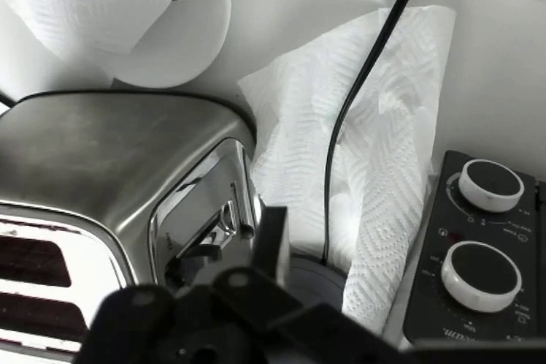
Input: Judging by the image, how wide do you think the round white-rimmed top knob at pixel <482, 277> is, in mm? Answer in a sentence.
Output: The round white-rimmed top knob at pixel <482, 277> has a width of 41 millimetres.
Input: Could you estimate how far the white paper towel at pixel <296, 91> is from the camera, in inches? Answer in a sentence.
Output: The range from the camera to the white paper towel at pixel <296, 91> is 16.3 inches.
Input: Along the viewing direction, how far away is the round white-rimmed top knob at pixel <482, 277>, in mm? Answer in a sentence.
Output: In this image, the depth of the round white-rimmed top knob at pixel <482, 277> is roughly 286 millimetres.
